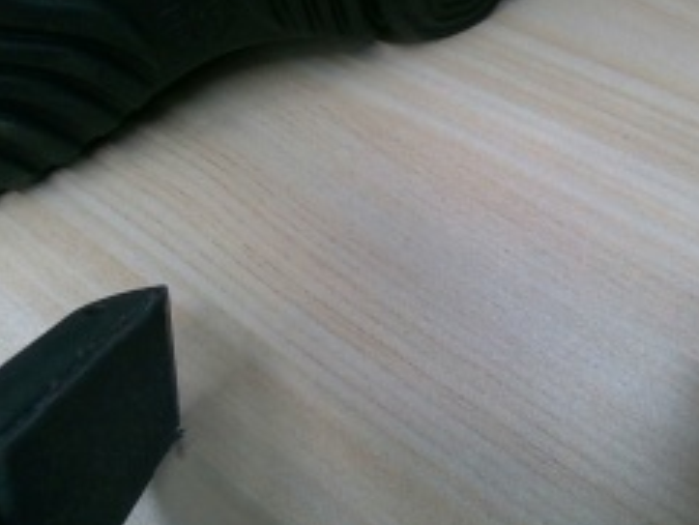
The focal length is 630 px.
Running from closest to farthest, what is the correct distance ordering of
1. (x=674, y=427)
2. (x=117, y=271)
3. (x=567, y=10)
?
(x=674, y=427), (x=117, y=271), (x=567, y=10)

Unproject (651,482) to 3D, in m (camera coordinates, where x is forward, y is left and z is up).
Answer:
(0.093, -0.046, -0.034)

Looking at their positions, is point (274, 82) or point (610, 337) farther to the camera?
point (274, 82)

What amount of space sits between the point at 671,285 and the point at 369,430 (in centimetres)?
5.9

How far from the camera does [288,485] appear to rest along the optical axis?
0.320ft

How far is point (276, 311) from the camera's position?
11.1 centimetres

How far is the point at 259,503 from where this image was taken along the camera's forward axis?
0.097 m

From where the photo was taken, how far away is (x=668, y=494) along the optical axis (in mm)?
92

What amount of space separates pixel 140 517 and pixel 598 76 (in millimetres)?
119

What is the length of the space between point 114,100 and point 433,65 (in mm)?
64

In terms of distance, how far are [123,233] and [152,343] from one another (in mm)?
49

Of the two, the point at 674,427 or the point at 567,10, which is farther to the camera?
the point at 567,10

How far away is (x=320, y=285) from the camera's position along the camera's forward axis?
0.369ft

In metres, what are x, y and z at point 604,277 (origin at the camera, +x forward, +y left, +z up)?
(0.109, -0.045, -0.003)

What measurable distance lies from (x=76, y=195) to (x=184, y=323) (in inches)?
1.42

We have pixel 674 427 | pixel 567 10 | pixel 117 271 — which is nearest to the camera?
pixel 674 427

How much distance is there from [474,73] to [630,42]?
3.6 centimetres

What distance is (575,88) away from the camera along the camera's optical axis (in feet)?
0.420

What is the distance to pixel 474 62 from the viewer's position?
13.3cm

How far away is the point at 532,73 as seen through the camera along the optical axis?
0.131 m

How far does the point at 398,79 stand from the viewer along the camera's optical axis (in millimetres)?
132

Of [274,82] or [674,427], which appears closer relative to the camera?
[674,427]

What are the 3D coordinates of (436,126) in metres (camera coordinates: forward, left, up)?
(0.126, -0.018, 0.027)
